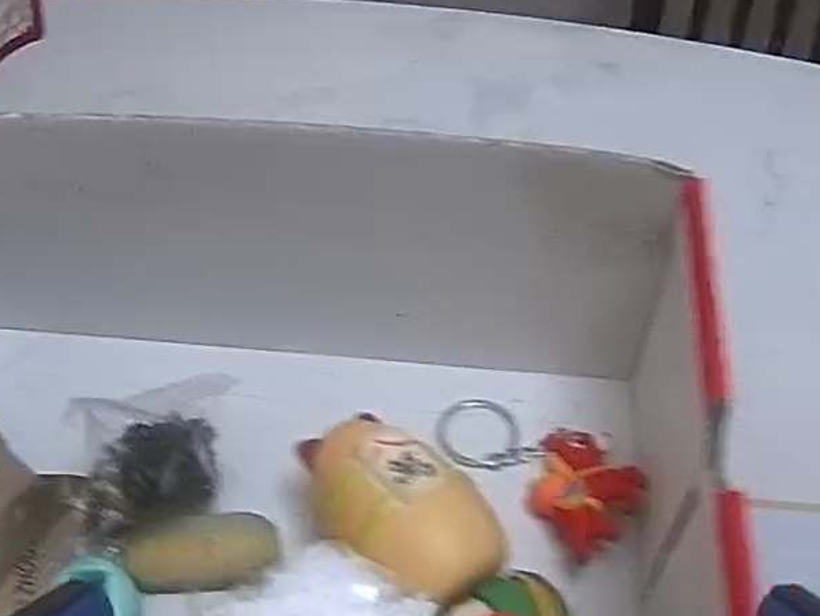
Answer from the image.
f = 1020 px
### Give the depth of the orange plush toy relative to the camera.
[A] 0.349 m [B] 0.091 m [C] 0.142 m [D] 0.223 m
A

